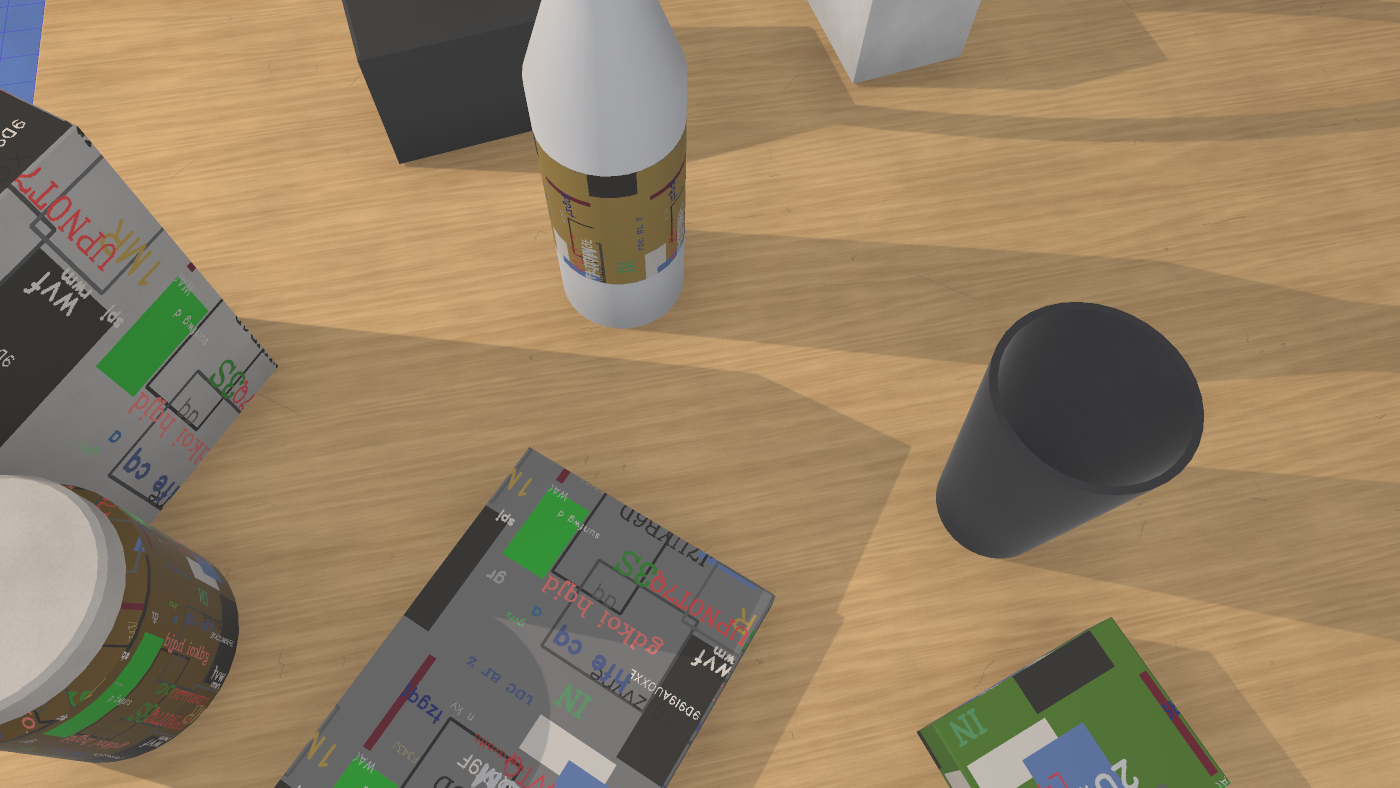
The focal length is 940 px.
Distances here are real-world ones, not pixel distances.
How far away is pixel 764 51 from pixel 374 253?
0.798 feet

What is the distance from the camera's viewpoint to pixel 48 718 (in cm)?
29.5

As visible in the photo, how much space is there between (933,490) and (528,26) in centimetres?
28.5

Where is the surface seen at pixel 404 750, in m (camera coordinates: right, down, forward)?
(-0.111, 0.134, 0.352)

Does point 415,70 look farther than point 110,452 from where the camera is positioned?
Yes

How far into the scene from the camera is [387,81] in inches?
17.33

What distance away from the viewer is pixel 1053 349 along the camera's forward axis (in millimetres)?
352

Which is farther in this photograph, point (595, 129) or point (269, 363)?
point (269, 363)

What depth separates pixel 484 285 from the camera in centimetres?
46.1

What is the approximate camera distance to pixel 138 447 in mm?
378

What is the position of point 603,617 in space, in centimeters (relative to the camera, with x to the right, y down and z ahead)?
(-3.9, 8.9, 37.5)

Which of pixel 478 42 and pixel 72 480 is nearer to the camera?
pixel 72 480

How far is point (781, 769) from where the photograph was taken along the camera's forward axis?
0.37 m

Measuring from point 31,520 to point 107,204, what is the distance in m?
0.11

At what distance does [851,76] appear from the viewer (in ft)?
1.71

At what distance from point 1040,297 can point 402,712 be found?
34.7 centimetres

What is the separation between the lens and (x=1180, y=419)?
322mm
